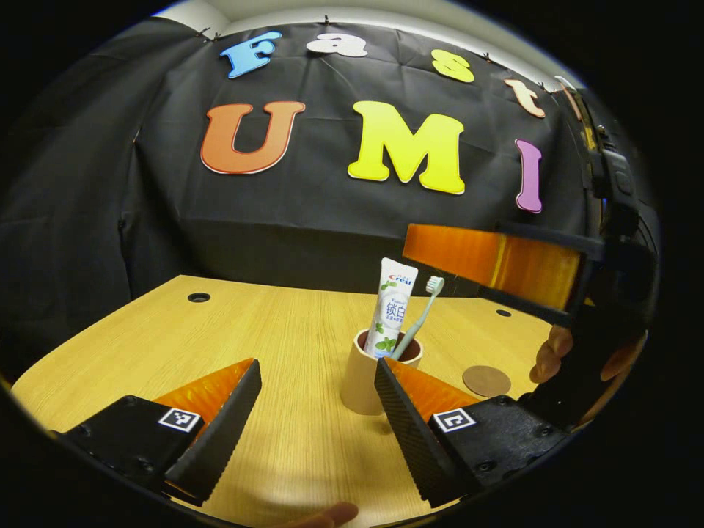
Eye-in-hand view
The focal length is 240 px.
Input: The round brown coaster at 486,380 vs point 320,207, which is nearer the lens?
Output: round brown coaster at 486,380
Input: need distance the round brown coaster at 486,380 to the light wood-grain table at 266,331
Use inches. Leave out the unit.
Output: 15
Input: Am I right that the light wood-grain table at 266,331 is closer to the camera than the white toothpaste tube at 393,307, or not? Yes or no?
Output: no
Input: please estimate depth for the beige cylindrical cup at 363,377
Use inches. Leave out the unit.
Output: 8
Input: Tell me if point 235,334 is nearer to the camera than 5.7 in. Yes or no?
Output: no
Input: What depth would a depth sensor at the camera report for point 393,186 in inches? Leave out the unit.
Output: 23
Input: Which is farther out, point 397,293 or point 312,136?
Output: point 312,136
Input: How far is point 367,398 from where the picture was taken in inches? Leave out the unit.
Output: 8
